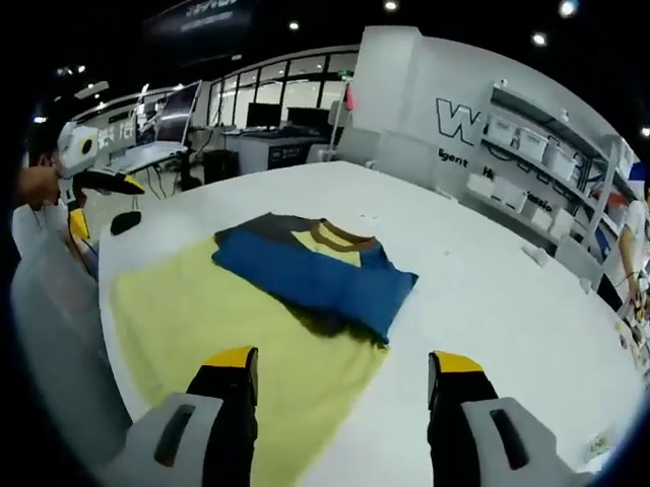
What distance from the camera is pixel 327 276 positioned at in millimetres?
311

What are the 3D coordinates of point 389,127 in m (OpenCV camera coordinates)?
(0.620, -1.495, 2.169)

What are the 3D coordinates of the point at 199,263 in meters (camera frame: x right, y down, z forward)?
(-0.222, 0.015, 0.298)

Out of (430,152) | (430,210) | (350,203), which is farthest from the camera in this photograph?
(430,152)

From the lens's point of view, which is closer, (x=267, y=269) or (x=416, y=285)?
(x=267, y=269)

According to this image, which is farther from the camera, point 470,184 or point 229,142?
point 229,142

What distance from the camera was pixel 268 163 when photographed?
6.813 ft

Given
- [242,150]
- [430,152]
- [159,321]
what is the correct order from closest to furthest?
[159,321] → [430,152] → [242,150]

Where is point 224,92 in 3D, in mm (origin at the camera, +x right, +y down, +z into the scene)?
(-3346, -4826, 4411)

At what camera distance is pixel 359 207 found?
58.6cm

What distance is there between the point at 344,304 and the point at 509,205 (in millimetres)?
2241

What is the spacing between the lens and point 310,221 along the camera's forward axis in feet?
1.471

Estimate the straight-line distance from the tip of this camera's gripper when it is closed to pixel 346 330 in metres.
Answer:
0.128

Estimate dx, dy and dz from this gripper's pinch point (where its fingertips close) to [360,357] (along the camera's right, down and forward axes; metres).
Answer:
(0.015, 0.062, 0.095)

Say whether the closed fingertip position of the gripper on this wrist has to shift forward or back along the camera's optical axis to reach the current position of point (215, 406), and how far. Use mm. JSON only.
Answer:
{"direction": "back", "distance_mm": 75}

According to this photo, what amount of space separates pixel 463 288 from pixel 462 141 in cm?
242.6

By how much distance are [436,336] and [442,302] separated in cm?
7.7

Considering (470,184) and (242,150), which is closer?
(470,184)

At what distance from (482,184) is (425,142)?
745mm

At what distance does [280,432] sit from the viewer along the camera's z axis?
0.139m

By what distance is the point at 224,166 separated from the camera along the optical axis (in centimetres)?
220.3

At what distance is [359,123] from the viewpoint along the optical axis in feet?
7.577

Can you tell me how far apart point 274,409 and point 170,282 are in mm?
237

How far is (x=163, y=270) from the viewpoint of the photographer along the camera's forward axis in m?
0.265

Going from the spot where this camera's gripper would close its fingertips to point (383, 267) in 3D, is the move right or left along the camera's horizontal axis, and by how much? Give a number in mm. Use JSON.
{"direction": "right", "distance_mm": 66}

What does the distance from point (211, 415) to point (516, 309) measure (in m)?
0.503

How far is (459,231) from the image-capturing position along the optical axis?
590mm
